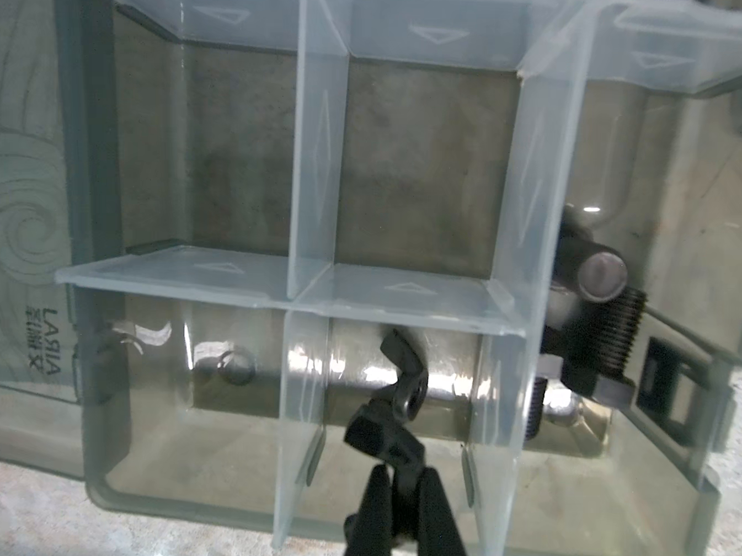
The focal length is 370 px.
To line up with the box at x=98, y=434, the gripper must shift left.
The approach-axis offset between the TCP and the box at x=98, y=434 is 2.5 cm.
